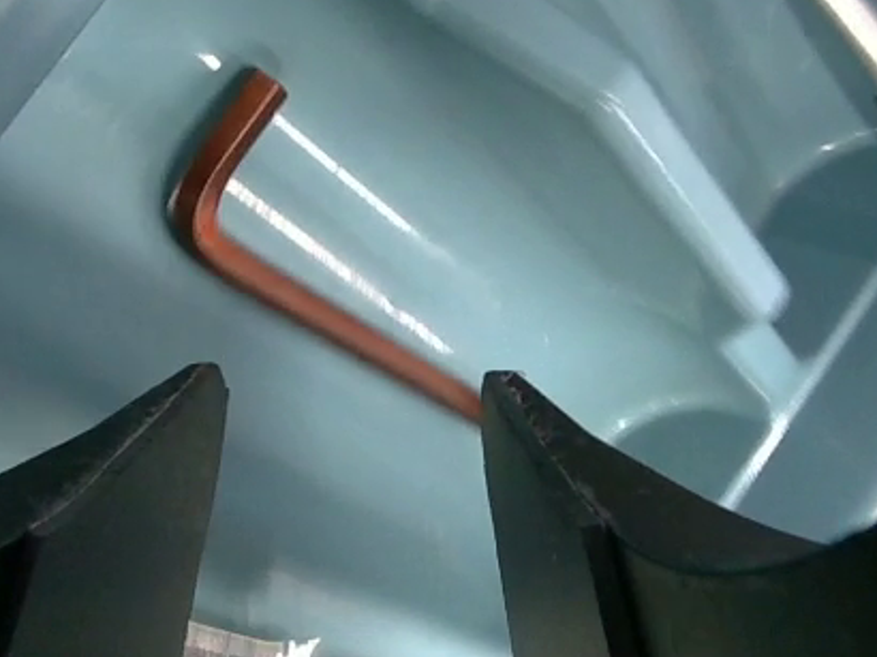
does the gripper need to shift left to line up with the thin brown rod at pixel (x=195, y=202)
yes
Is the thin brown rod at pixel (x=195, y=202) beyond where the jaws end up after a 110 millimeters advance along their pointing direction?
no
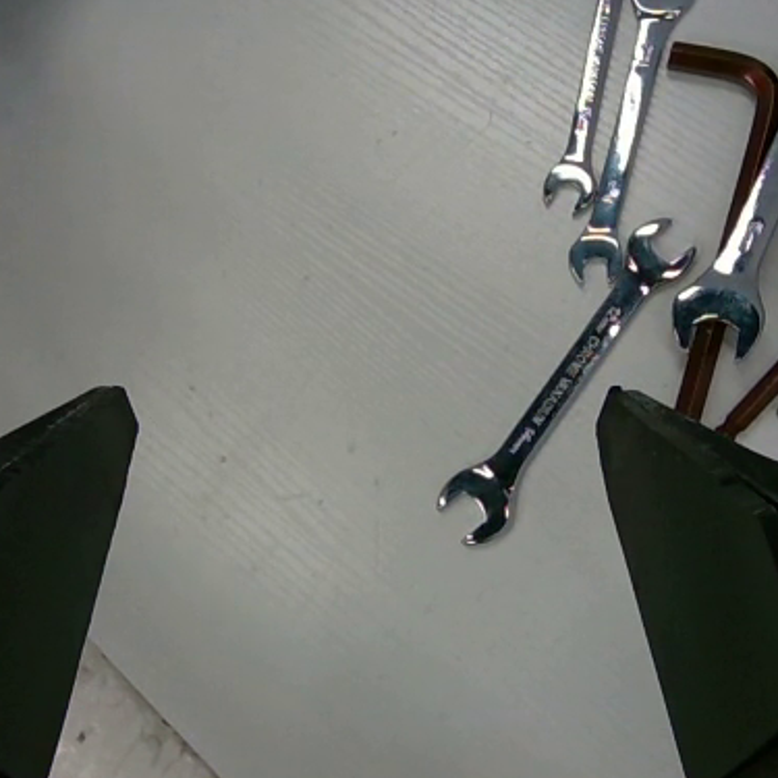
does the gripper need to shift left to line up with the silver wrench at pixel (x=488, y=482)
no
Is the silver wrench at pixel (x=488, y=482) beyond where the jaws end up after a 40 millimeters advance along their pointing direction?
yes
